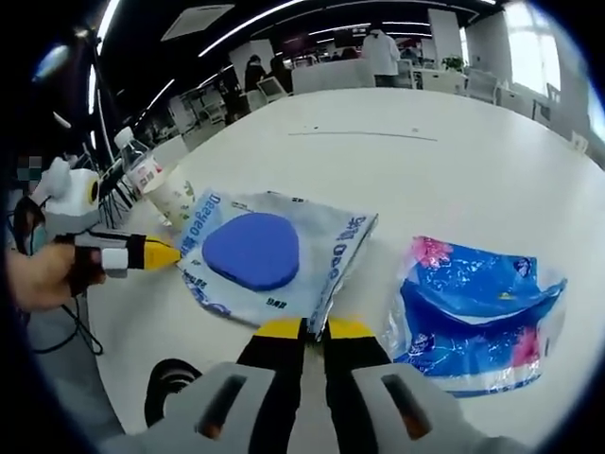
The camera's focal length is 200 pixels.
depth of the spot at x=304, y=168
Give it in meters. 0.269 m
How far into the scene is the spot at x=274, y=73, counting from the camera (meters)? 2.148 m
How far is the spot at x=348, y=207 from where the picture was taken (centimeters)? 19.5 cm
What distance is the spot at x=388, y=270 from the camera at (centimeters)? 13.9 cm
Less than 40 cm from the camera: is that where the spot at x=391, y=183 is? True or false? true
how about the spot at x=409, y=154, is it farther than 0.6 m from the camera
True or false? false
